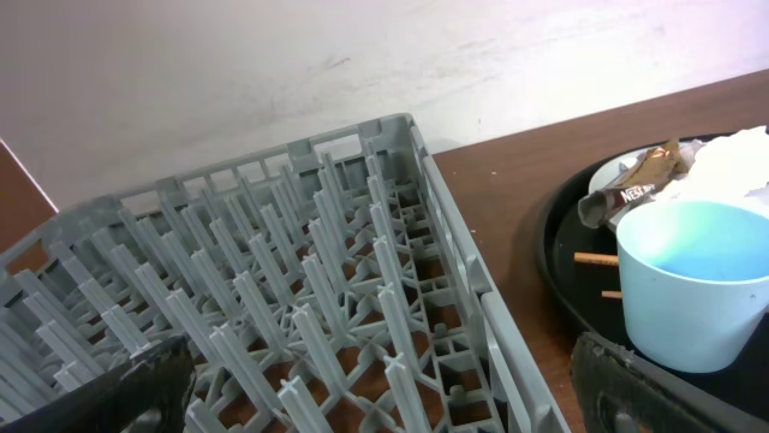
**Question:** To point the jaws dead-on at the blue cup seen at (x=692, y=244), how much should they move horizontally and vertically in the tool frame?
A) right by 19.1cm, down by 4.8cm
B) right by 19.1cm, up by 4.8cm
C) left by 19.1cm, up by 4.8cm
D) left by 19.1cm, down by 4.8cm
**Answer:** A) right by 19.1cm, down by 4.8cm

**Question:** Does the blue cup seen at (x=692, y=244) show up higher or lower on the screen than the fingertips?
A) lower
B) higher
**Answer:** B) higher

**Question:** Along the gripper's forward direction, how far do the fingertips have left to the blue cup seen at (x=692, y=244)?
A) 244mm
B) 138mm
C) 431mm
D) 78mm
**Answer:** B) 138mm

